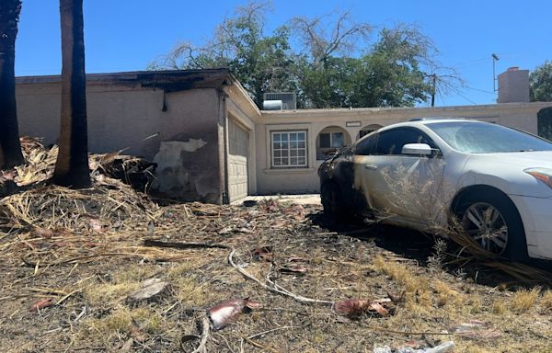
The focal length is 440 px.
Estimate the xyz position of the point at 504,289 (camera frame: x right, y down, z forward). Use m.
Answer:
(2.02, 0.99, 3.91)

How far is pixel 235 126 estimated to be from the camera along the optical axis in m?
12.8

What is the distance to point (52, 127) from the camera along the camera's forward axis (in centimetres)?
1050

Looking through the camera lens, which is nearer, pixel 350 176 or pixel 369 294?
pixel 369 294

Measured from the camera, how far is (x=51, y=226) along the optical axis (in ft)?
20.4

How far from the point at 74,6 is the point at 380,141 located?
5519 millimetres

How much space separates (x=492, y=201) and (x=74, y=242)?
4930mm

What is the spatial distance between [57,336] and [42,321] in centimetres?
37

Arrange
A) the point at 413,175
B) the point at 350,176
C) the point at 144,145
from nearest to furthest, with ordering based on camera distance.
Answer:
the point at 413,175 < the point at 350,176 < the point at 144,145

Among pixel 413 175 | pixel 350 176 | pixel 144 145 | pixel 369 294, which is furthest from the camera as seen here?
pixel 144 145

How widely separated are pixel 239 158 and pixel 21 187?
6.84m

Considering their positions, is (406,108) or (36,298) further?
(406,108)

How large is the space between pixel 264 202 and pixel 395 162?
13.9 ft

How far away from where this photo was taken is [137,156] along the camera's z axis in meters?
10.1

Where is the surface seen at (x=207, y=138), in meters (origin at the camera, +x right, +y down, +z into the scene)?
(-1.51, -0.84, 9.80)

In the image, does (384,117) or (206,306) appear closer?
(206,306)

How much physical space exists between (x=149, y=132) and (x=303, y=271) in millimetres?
6763

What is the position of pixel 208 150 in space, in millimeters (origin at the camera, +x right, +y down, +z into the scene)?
(-1494, -579, 9805)

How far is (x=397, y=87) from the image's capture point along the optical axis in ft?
83.3

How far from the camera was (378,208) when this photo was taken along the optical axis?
19.5ft

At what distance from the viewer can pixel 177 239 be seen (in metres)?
6.06

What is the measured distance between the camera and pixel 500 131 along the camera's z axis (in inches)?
216

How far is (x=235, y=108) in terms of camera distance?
11930 millimetres
